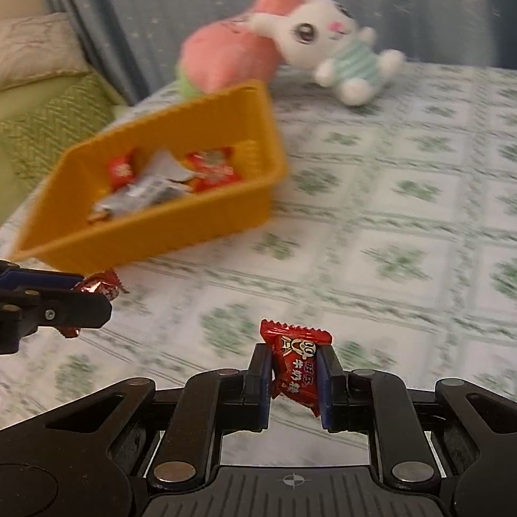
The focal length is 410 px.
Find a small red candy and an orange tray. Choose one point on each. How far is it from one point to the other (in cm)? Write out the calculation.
Small red candy: pixel (292, 343), depth: about 13.7 cm
Orange tray: pixel (235, 117), depth: about 45.5 cm
Difference across the image: about 20.4 cm
Depth difference = 45.5 - 13.7 = 31.8 cm
Distance = sqrt(difference across the image^2 + depth difference^2) = sqrt(20.4^2 + 31.8^2) = 37.8 cm
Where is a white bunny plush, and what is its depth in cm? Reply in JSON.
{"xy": [319, 36], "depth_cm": 45.1}
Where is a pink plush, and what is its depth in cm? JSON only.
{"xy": [223, 54], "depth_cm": 46.8}
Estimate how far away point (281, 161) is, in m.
0.31
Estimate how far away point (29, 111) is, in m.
1.09
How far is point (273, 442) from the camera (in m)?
0.22
